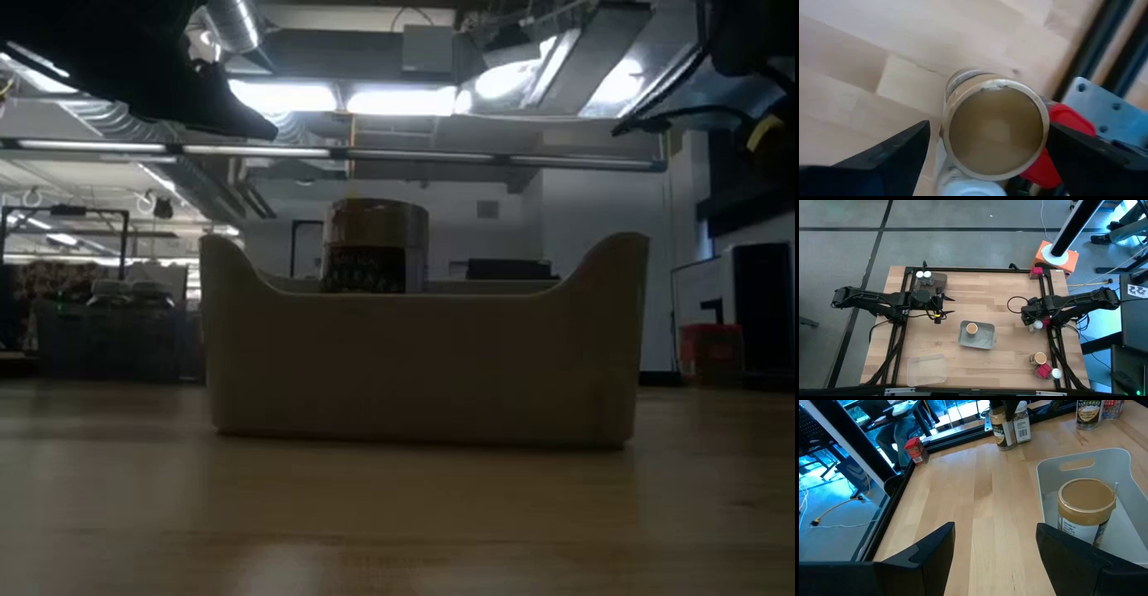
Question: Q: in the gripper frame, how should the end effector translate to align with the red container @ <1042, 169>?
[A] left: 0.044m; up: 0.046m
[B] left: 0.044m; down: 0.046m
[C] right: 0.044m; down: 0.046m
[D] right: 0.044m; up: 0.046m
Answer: C

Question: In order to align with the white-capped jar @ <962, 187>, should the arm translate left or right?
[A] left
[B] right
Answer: A

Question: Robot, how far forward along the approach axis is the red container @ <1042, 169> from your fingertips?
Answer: 0.014m

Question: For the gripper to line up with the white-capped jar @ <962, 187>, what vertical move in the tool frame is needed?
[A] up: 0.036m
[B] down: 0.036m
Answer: B

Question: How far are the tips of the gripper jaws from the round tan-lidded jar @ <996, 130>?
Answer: 0.008m

